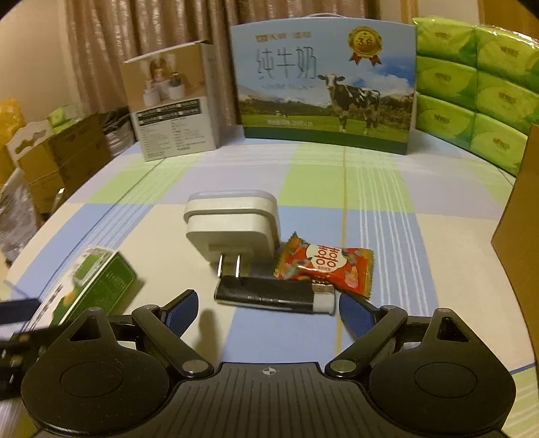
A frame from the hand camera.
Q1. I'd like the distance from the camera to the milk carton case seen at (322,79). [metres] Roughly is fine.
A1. 0.30 metres

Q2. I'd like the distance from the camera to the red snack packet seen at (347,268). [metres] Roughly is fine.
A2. 0.17 metres

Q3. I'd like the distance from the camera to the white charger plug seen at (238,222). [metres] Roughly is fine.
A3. 0.15 metres

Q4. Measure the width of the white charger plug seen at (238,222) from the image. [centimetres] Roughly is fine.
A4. 4 centimetres

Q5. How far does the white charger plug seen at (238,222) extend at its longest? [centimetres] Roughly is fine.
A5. 6 centimetres

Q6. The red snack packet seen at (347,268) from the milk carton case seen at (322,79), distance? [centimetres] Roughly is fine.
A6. 28 centimetres

